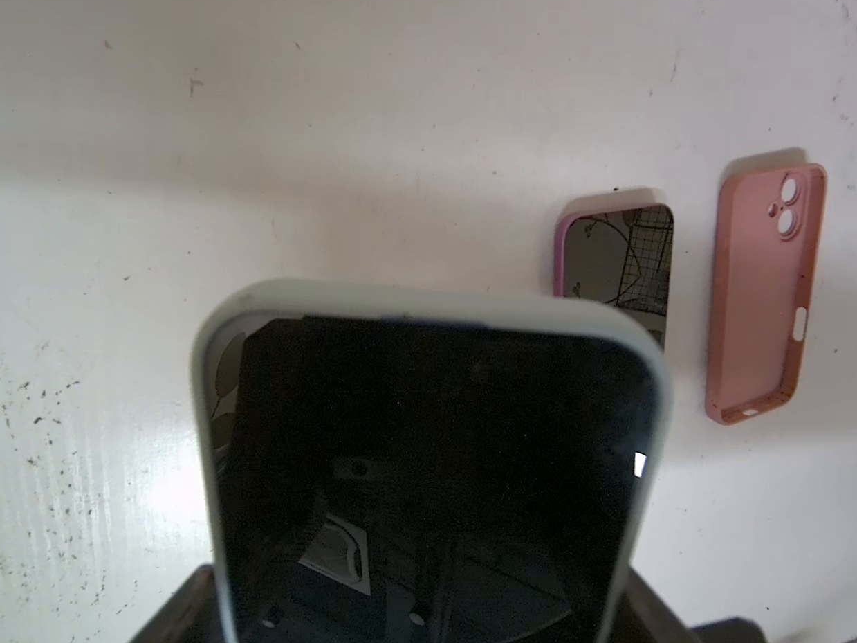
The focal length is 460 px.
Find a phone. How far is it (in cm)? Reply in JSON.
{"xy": [389, 548], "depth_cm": 8.7}
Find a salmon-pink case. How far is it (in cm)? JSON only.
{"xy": [772, 205], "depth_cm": 28.5}
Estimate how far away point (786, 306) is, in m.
0.31
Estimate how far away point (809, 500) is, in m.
0.38
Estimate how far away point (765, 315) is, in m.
0.30
